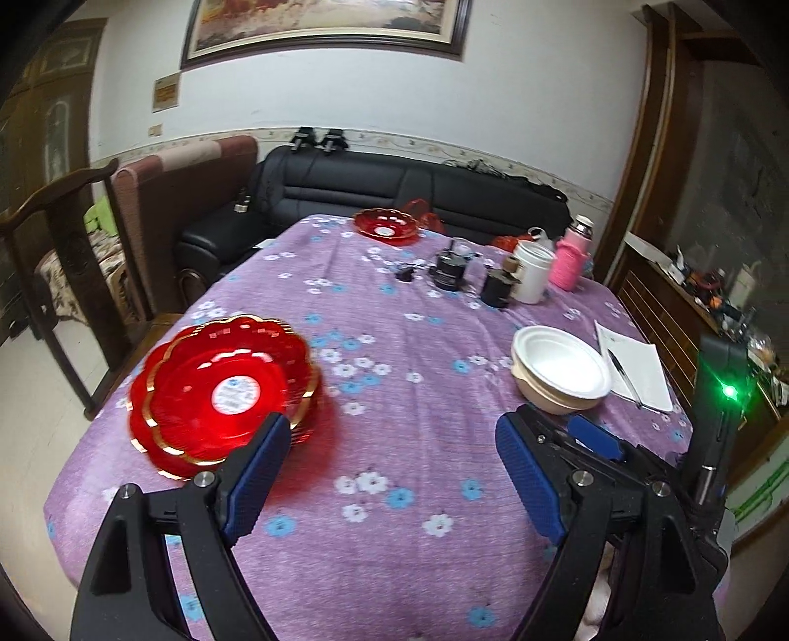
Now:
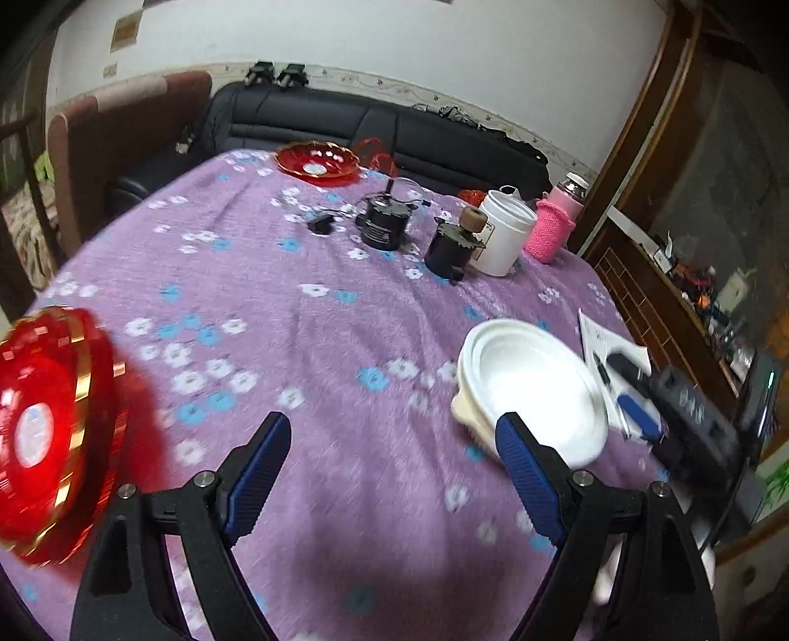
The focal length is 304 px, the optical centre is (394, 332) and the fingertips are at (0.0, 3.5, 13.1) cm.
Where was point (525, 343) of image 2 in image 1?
[555, 340]
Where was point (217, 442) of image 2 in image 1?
[372, 403]
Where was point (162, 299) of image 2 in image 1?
[306, 322]
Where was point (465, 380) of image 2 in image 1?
[518, 358]
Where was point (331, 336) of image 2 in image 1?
[430, 343]
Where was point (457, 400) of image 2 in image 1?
[515, 370]
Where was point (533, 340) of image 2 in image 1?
[560, 339]
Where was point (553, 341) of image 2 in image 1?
[574, 339]
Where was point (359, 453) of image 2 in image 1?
[459, 405]
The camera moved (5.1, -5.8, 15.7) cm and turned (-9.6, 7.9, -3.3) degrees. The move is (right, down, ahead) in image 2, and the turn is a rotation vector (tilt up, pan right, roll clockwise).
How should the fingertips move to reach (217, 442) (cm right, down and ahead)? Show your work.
In image 1: (372, 403)
Lens distortion: too large to triangulate
Estimated depth: about 17.6 cm
Right of the camera: about -12.3 cm
Down from the camera: about 7.7 cm
From the fingertips = (right, down, depth) - fingertips = (-12.3, 7.7, 17.6) - (0.0, 3.5, 13.1) = (-12.3, 4.2, 4.5) cm
Is that point where the fingertips would close? no
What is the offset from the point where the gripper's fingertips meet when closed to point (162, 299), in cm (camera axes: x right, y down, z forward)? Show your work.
In image 1: (306, 322)
Lens distortion: too large to triangulate
Estimated depth: about 23.3 cm
Right of the camera: about -22.6 cm
Down from the camera: about -3.3 cm
From the fingertips = (right, down, depth) - fingertips = (-22.6, -3.3, 23.3) - (0.0, 3.5, 13.1) = (-22.6, -6.8, 10.2) cm
Is that point where the fingertips would close? no
